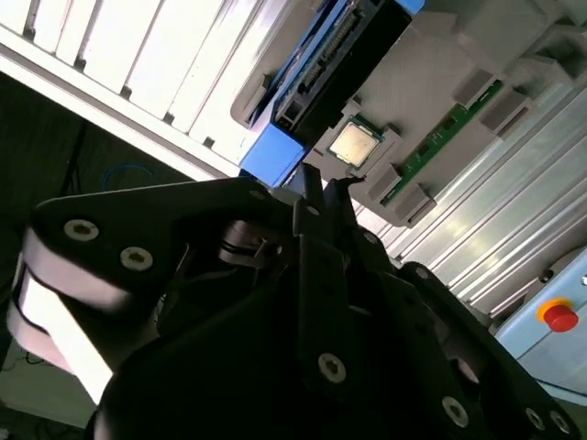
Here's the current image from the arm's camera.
From the camera, how far is the spot at 321,65? Give it in cm.
Answer:
Around 15.3 centimeters.
From the camera, how far is the spot at 116,144? Give it in cm.
Answer:
Around 116.8 centimeters.
From the camera, how far is the spot at 75,315? Give it in cm.
Answer:
Around 7.0 centimeters.
